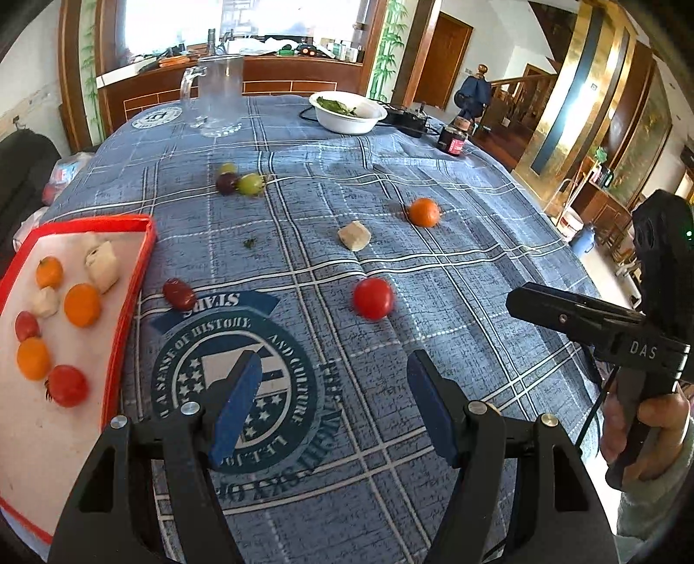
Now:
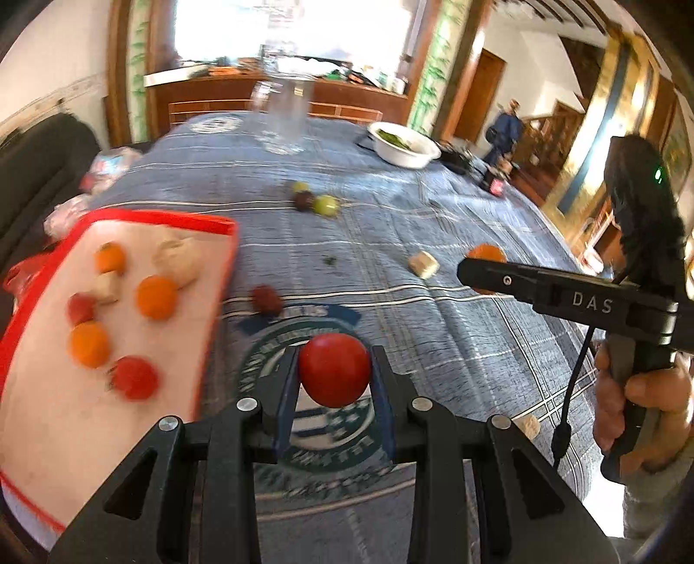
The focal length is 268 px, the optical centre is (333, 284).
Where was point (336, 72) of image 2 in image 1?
[288, 47]
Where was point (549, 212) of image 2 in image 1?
[523, 173]
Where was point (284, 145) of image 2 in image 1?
[221, 127]
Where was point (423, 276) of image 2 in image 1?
[354, 248]
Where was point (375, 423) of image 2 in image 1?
[289, 421]
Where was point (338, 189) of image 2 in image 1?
[268, 165]
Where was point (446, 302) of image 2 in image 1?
[382, 276]
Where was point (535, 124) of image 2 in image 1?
[505, 87]
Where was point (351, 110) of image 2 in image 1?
[304, 84]
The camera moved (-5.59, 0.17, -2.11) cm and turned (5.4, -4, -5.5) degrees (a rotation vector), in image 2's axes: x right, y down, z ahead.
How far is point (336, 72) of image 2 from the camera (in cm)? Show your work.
Match in image 1: (288, 47)
Lens distortion: too large to triangulate
Depth by eye ~ 100.4 cm
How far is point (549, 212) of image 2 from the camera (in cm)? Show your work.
Match in image 1: (523, 173)
Lens distortion: too large to triangulate
Depth by eye ~ 173.3 cm
